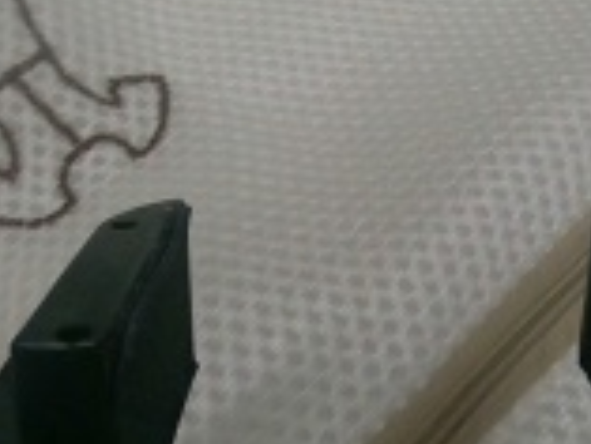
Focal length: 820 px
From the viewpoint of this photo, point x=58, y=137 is 176 mm away.
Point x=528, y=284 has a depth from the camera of 157 mm.
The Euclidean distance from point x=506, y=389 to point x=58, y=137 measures 105 mm.
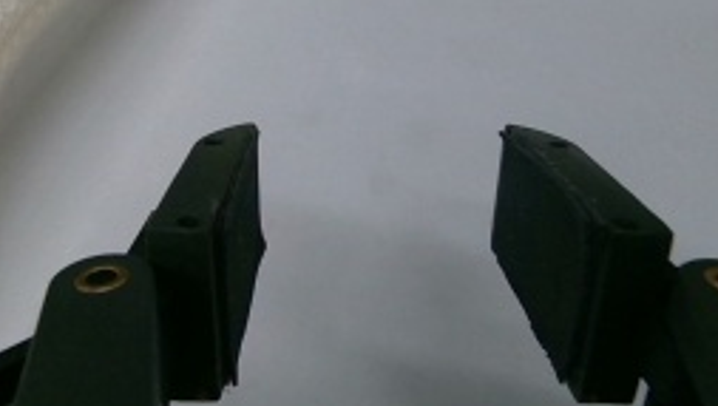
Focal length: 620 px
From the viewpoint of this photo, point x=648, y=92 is 181 mm away.
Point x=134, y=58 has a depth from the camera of 201 mm.
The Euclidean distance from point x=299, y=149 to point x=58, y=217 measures 70 mm.
